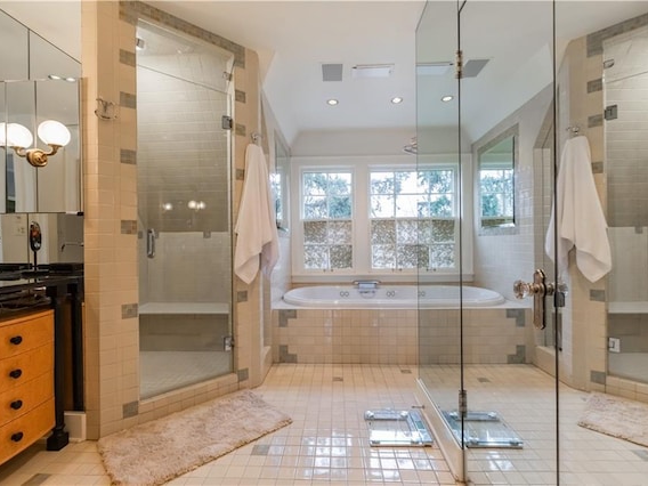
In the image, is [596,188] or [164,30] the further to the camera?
[164,30]

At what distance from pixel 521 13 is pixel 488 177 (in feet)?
2.76

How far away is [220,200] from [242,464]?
1.78 meters

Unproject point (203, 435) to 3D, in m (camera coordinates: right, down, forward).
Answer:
(-0.68, 1.09, 1.93)

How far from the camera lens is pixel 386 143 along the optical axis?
4.42 meters

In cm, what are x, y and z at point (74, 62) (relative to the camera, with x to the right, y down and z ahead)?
(-152, -110, 207)

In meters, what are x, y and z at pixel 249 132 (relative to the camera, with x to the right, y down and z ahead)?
(-0.57, -0.84, 2.58)

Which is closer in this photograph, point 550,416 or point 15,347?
point 550,416

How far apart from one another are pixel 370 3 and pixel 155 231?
7.26 feet

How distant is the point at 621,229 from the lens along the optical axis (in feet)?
4.54

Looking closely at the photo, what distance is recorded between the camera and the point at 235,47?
8.22 ft

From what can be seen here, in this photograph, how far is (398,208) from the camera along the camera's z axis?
4491 millimetres

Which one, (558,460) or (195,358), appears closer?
(558,460)

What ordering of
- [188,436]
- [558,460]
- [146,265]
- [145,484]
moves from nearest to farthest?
1. [558,460]
2. [145,484]
3. [188,436]
4. [146,265]

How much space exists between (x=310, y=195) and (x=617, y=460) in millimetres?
3792

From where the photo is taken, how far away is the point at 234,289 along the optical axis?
8.31ft

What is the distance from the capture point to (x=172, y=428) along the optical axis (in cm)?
200

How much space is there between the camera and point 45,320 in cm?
173

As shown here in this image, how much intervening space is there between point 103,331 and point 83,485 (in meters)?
0.74

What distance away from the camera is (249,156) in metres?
2.54

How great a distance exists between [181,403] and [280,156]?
2.61 m

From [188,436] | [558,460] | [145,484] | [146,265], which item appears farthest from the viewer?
[146,265]

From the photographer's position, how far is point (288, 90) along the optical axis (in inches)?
126
